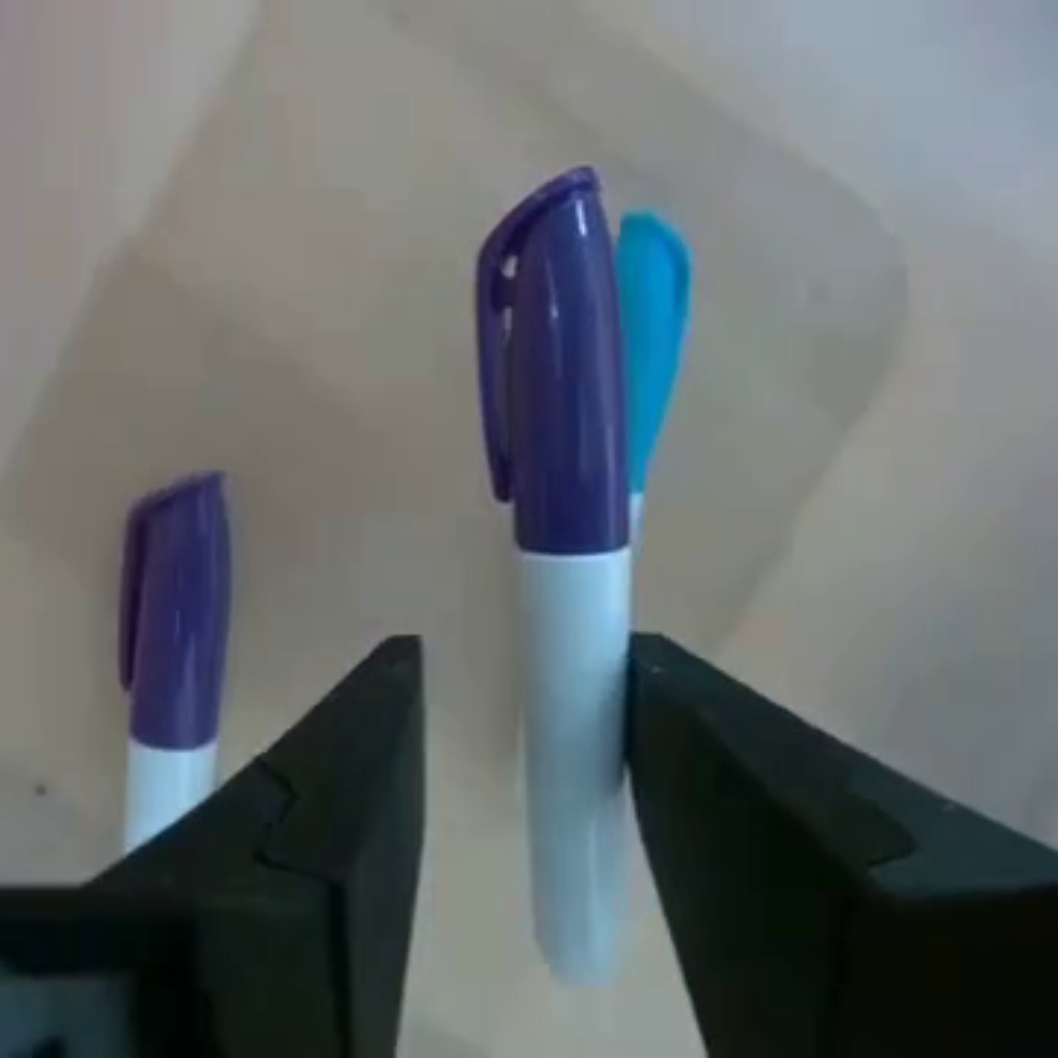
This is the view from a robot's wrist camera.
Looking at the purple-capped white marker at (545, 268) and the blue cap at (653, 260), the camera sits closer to the purple-capped white marker.
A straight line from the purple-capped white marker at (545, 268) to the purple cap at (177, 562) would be 6.8 cm long.
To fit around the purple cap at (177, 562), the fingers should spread 1.6 cm.
